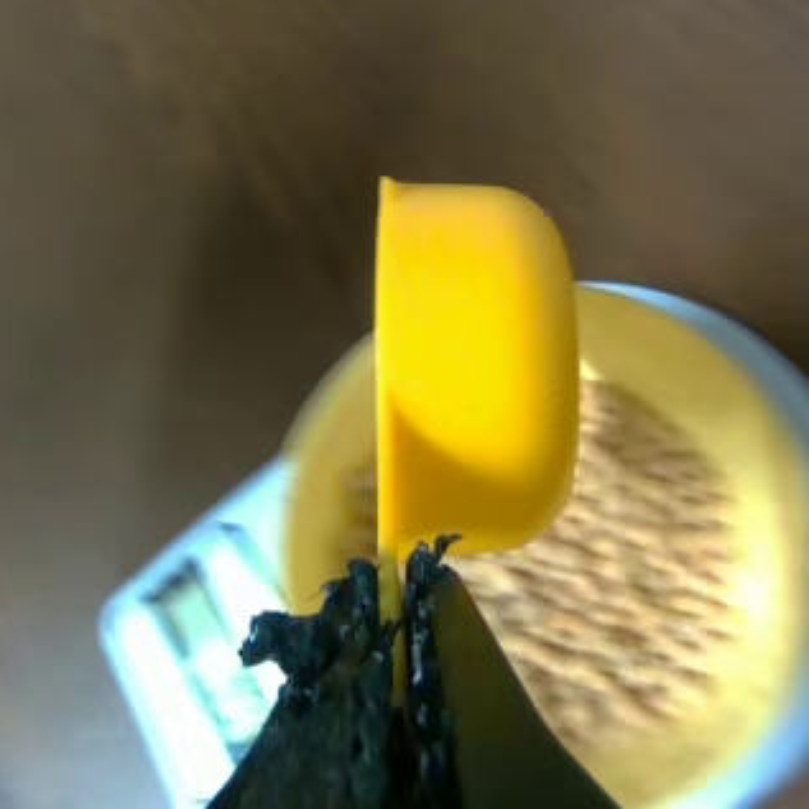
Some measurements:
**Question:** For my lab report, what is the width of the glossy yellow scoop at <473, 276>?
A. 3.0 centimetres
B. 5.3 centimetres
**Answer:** A. 3.0 centimetres

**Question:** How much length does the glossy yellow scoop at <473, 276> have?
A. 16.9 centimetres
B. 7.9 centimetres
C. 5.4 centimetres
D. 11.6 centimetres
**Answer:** C. 5.4 centimetres

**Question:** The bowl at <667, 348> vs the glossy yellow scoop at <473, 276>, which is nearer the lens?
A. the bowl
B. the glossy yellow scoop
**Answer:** B. the glossy yellow scoop

